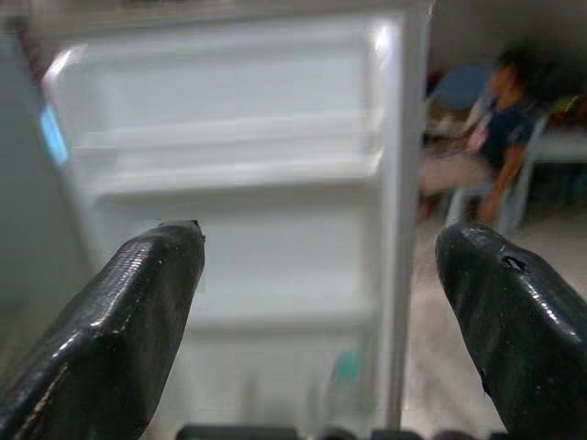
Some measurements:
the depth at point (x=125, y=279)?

around 6.7 centimetres

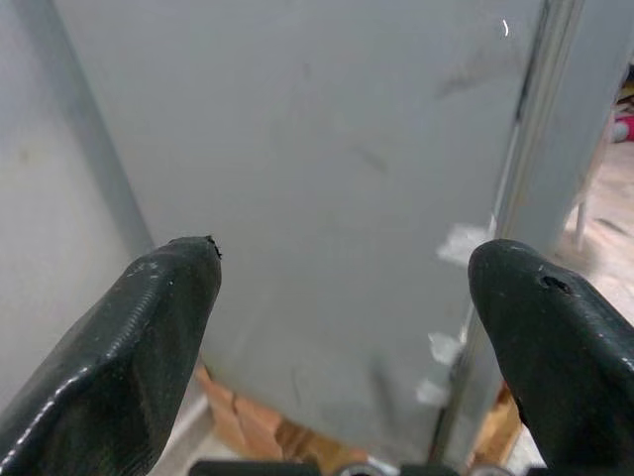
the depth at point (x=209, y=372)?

around 73.6 centimetres

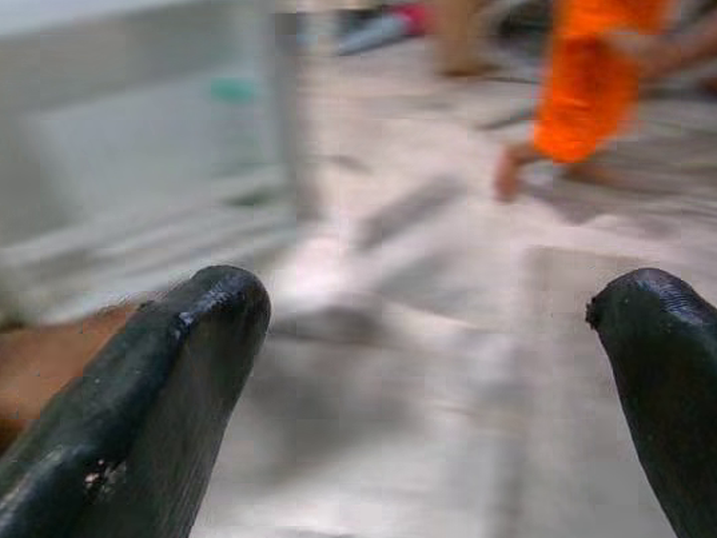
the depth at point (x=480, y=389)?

around 94.3 centimetres

